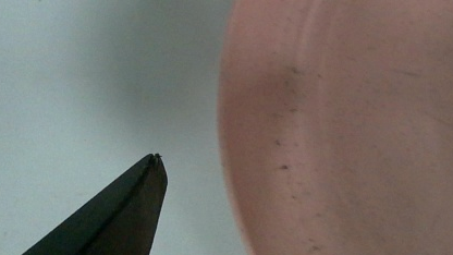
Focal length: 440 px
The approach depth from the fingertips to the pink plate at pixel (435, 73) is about 2.3 in.
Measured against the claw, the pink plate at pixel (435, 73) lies right.
